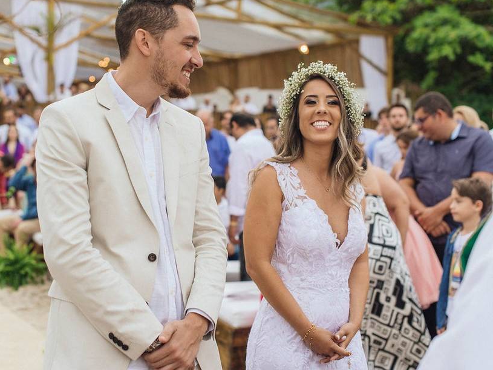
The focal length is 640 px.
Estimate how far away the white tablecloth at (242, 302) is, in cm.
417.2
